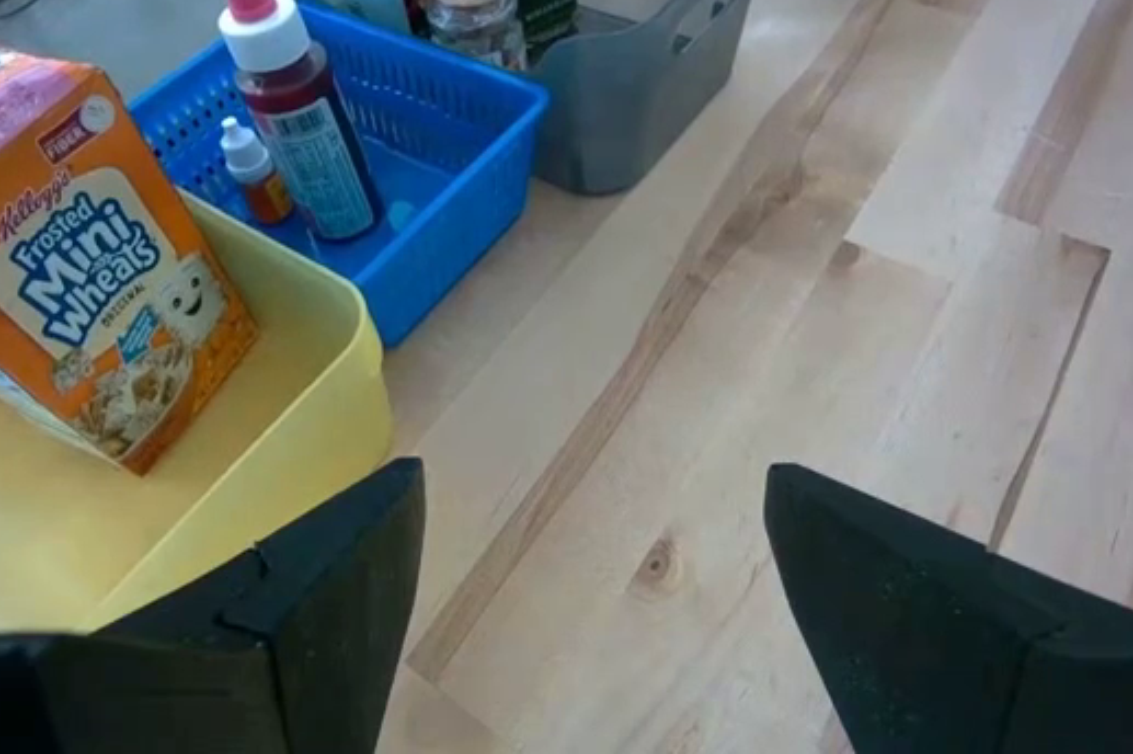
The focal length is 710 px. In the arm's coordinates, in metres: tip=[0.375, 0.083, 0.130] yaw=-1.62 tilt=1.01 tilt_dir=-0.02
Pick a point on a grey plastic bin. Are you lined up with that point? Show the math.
Grey plastic bin: at (636, 75)
Where the gripper would land, going straight down: (590, 687)
Error right in the image ≈ 0.027 m
Error up in the image ≈ 0.196 m
Image right, in the arm's axes = (cos(yaw), sin(yaw)) = (cos(-1.62), sin(-1.62)) = (-0.049, -0.999)
Image up, in the arm's axes = (-sin(yaw), cos(yaw)) = (0.999, -0.049)
Move = error right × image right + error up × image up = 0.027 × (-0.049, -0.999) + 0.196 × (0.999, -0.049) = (0.194, -0.037) m
New position = tip + move = (0.375, 0.083) + (0.194, -0.037) = (0.569, 0.046) m
Distance to move = √(0.194² + (-0.037)²) = 0.197 m
Lined up (within 0.02 m)? 0.197 ≥ 0.02, so no
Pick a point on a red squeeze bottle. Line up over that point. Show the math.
Red squeeze bottle: at (285, 82)
Where the gripper would land, going straight down: (590, 687)
Error right in the image ≈ -0.097 m
Error up in the image ≈ 0.178 m
Image right, in the arm's axes = (cos(yaw), sin(yaw)) = (cos(-1.62), sin(-1.62)) = (-0.049, -0.999)
Image up, in the arm's axes = (-sin(yaw), cos(yaw)) = (0.999, -0.049)
Move = error right × image right + error up × image up = -0.097 × (-0.049, -0.999) + 0.178 × (0.999, -0.049) = (0.183, 0.088) m
New position = tip + move = (0.375, 0.083) + (0.183, 0.088) = (0.558, 0.171) m
Distance to move = √(0.183² + 0.088²) = 0.203 m
Lined up before moving (within 0.02 m)? 0.203 ≥ 0.02, so no
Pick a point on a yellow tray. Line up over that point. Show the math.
Yellow tray: at (40, 538)
Where the gripper would land, going straight down: (590, 687)
Error right in the image ≈ -0.190 m
Error up in the image ≈ 0.053 m
Image right, in the arm's axes = (cos(yaw), sin(yaw)) = (cos(-1.62), sin(-1.62)) = (-0.049, -0.999)
Image up, in the arm's axes = (-sin(yaw), cos(yaw)) = (0.999, -0.049)
Move = error right × image right + error up × image up = -0.190 × (-0.049, -0.999) + 0.053 × (0.999, -0.049) = (0.062, 0.187) m
New position = tip + move = (0.375, 0.083) + (0.062, 0.187) = (0.437, 0.270) m
Distance to move = √(0.062² + 0.187²) = 0.197 m
Lined up before moving (within 0.02 m)? 0.197 ≥ 0.02, so no
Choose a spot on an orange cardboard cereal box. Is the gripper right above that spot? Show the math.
Orange cardboard cereal box: at (16, 242)
Where the gripper would land, going straight down: (590, 687)
Error right in the image ≈ -0.145 m
Error up in the image ≈ 0.087 m
Image right, in the arm's axes = (cos(yaw), sin(yaw)) = (cos(-1.62), sin(-1.62)) = (-0.049, -0.999)
Image up, in the arm's axes = (-sin(yaw), cos(yaw)) = (0.999, -0.049)
Move = error right × image right + error up × image up = -0.145 × (-0.049, -0.999) + 0.087 × (0.999, -0.049) = (0.094, 0.141) m
New position = tip + move = (0.375, 0.083) + (0.094, 0.141) = (0.469, 0.224) m
Distance to move = √(0.094² + 0.141²) = 0.169 m
Lined up (within 0.02 m)? 0.169 ≥ 0.02, so no
